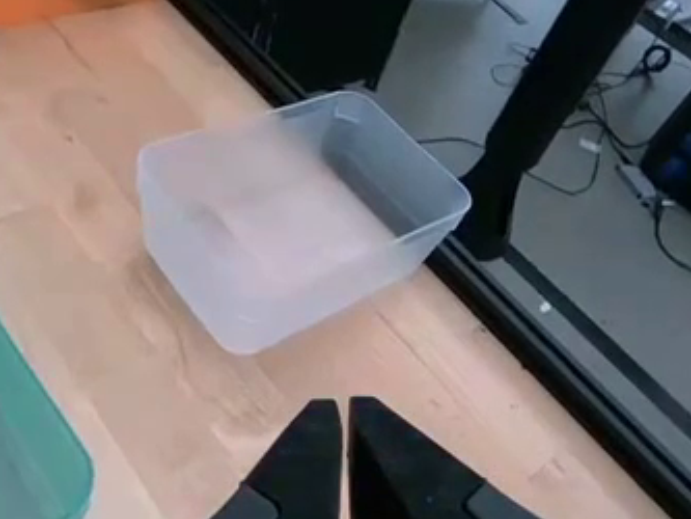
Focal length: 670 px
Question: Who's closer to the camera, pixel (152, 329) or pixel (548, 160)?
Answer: pixel (152, 329)

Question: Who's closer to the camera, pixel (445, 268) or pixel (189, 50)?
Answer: pixel (445, 268)

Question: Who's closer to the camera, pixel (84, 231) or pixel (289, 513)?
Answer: pixel (289, 513)

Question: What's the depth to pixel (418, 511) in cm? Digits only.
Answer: 6.7

